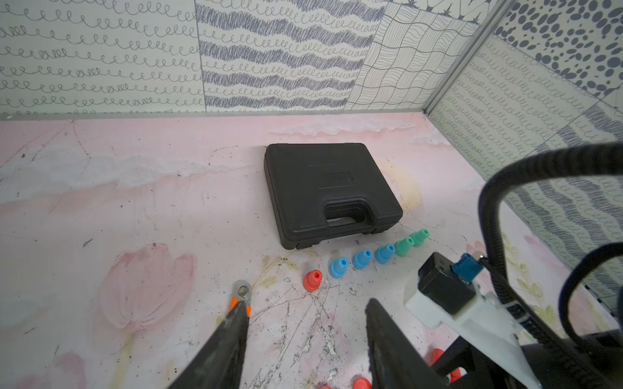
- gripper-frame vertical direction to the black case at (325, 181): Down.
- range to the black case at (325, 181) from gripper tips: 31.1 cm.
